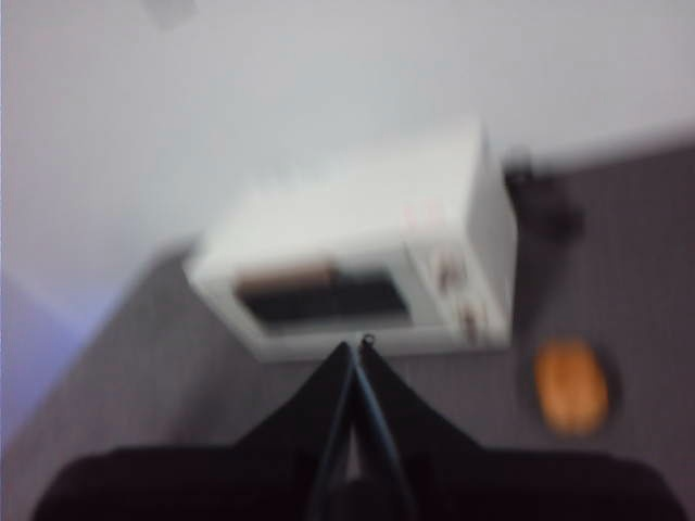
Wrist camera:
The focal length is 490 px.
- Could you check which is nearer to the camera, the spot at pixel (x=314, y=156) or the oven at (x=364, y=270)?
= oven at (x=364, y=270)
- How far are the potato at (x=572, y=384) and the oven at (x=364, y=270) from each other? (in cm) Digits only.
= 23.2
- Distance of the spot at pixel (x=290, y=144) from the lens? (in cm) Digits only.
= 87.3
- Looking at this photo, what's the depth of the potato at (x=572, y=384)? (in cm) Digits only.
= 47.1
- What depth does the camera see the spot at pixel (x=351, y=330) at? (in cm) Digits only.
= 62.3
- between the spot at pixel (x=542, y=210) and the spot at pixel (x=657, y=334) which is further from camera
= spot at pixel (x=542, y=210)
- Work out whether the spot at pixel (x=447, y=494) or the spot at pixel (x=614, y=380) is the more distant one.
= spot at pixel (x=614, y=380)
